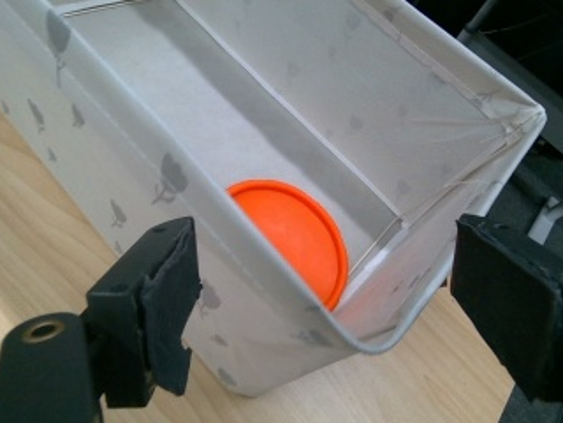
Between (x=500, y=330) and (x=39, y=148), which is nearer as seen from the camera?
(x=500, y=330)

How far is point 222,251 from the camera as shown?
0.177 m

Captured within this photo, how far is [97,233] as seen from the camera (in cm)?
33.8

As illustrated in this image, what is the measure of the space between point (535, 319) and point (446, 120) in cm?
33.2

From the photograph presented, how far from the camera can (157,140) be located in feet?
0.576

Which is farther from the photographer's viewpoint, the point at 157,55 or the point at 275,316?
the point at 157,55

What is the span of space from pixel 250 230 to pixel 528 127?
266mm

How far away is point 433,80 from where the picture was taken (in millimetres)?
351

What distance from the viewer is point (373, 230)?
1.403 feet

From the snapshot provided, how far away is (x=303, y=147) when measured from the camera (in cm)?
46.0

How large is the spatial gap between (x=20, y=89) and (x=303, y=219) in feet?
0.830

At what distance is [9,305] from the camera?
0.291 meters

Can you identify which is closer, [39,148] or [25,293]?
[25,293]

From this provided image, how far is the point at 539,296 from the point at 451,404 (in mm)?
350

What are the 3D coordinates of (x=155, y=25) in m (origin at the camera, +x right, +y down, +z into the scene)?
(-0.160, -0.236, 0.490)

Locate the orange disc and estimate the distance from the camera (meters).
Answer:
[296, 235], 0.377 meters

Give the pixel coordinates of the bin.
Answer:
[363, 291]

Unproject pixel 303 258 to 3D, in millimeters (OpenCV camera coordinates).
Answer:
(21, 45, 367)

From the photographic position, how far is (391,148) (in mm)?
418
